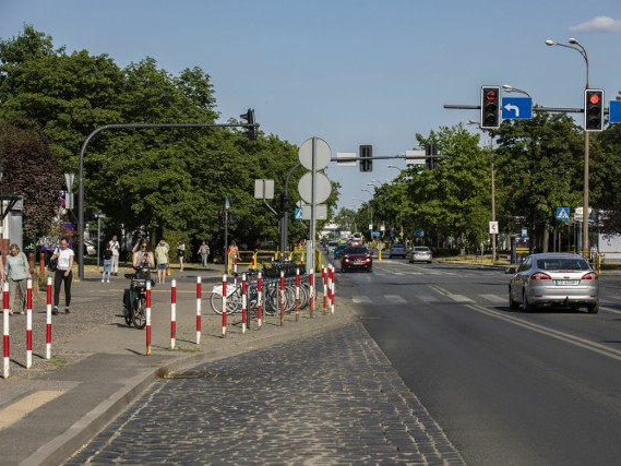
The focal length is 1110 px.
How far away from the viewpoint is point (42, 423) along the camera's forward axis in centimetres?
910

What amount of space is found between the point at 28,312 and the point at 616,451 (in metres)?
7.49

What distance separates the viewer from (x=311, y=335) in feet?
66.4

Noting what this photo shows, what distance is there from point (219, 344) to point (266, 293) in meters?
6.78

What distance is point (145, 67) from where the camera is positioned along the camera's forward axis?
61.0m

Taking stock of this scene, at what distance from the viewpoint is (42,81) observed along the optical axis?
5809 cm

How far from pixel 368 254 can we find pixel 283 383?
5211 centimetres

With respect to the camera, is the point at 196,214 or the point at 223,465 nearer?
the point at 223,465

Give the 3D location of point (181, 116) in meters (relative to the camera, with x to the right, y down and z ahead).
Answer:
(-6.85, -6.21, 59.17)

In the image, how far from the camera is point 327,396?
11562 millimetres

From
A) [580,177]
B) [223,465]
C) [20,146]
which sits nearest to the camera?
[223,465]

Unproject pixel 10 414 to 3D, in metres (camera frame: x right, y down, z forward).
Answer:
(-2.60, 1.57, 9.63)

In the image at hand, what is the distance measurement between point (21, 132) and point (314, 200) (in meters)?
23.0

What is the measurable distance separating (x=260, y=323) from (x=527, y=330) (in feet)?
16.5

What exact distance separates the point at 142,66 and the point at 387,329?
42.6 metres

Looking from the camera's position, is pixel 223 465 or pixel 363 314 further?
pixel 363 314

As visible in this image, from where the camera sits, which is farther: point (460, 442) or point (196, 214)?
point (196, 214)

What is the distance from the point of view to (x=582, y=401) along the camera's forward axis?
11.0m

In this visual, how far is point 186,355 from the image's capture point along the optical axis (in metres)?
15.3

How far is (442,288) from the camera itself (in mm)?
40345

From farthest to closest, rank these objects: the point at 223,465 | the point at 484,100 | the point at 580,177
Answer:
the point at 580,177 → the point at 484,100 → the point at 223,465

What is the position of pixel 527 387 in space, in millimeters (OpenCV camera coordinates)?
(2372, 1693, 12126)

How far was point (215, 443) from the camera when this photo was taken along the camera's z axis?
882 centimetres
